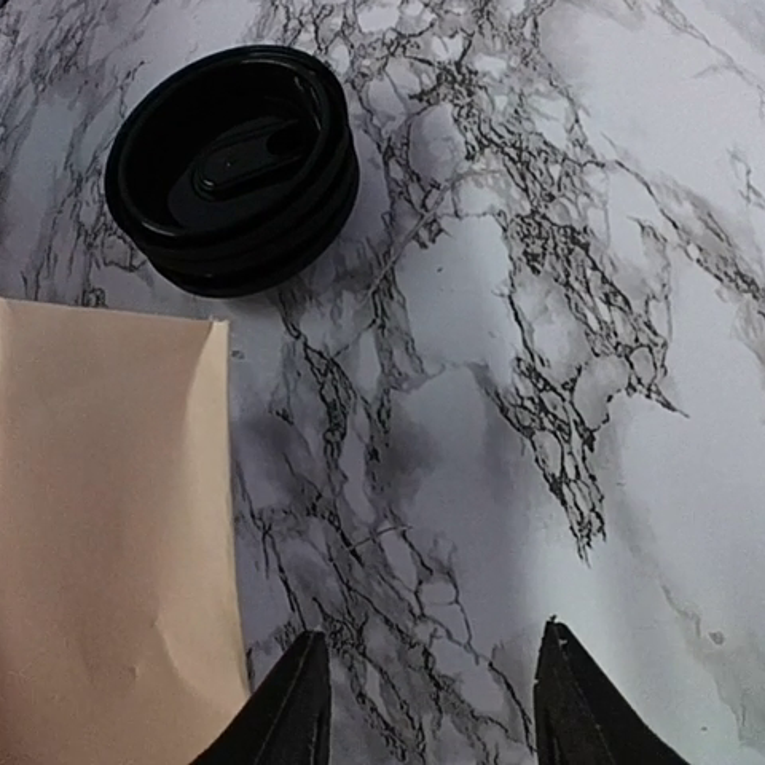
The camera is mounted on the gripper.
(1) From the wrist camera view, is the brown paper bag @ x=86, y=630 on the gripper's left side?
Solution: Yes
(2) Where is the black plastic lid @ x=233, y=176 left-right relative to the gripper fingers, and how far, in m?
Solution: That's 0.07m to the left.
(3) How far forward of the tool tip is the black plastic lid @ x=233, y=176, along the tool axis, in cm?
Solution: Still 13cm.
